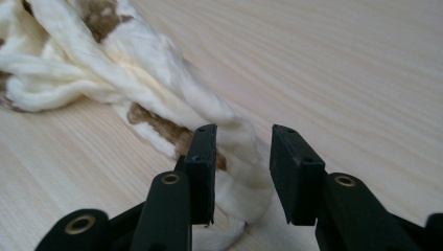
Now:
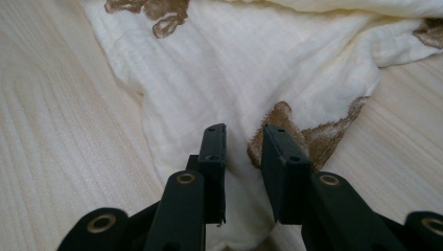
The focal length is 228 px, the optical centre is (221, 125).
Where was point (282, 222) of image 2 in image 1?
on the gripper
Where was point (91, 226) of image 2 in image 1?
on the gripper
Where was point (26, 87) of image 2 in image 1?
out of view
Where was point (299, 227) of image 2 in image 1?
on the gripper
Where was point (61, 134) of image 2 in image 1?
out of view
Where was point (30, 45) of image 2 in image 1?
out of view
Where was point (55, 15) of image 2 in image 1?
out of view
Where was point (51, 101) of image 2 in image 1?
out of view
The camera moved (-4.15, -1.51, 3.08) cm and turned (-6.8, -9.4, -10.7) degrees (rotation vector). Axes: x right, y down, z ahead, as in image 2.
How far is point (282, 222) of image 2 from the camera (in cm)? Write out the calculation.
Same point in image 1: it moves with the camera, so can't triangulate
Depth ≈ 7.1 cm
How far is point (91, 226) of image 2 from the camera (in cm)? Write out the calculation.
Same point in image 1: it moves with the camera, so can't triangulate
Depth ≈ 5.3 cm
